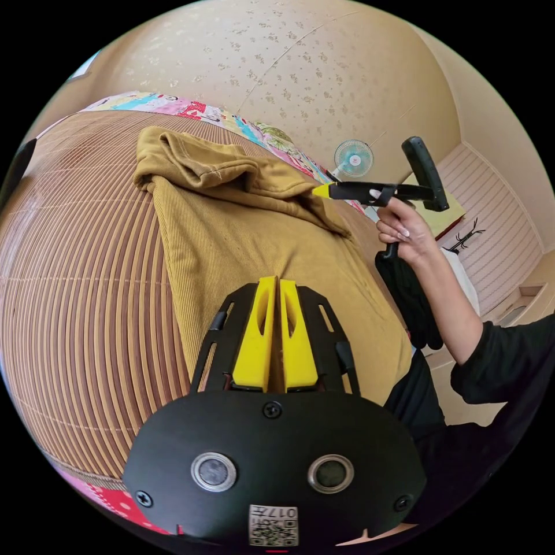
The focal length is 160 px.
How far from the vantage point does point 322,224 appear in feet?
1.355

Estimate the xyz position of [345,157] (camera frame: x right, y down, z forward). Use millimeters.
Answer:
(668, -1305, 1320)

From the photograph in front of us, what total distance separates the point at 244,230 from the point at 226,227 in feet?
0.093

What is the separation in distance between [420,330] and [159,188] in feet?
2.619

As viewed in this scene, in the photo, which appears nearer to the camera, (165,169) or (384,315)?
(165,169)

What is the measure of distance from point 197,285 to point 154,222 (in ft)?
0.334

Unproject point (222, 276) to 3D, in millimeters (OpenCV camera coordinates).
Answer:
(-56, -6, 150)

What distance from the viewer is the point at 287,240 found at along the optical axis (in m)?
0.268

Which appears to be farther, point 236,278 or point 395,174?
point 395,174

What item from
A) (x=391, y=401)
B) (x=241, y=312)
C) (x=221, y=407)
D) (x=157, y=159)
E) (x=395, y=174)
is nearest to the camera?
(x=221, y=407)

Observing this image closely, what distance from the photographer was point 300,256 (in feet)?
0.865

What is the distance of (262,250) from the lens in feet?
0.716

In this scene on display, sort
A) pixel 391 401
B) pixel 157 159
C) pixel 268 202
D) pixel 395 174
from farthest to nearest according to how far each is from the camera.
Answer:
pixel 395 174 → pixel 391 401 → pixel 268 202 → pixel 157 159

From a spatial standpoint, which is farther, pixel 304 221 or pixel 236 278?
pixel 304 221

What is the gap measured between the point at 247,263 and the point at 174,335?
0.371 feet

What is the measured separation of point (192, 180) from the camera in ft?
0.551

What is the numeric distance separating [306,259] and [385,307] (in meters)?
0.295

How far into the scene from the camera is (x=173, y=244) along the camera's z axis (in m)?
0.123

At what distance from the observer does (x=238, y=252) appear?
0.190m

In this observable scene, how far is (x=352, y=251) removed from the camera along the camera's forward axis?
18.17 inches

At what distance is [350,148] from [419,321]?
1.695m

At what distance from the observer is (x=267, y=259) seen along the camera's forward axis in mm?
216

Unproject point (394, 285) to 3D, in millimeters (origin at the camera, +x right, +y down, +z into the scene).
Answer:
(432, 9, 533)
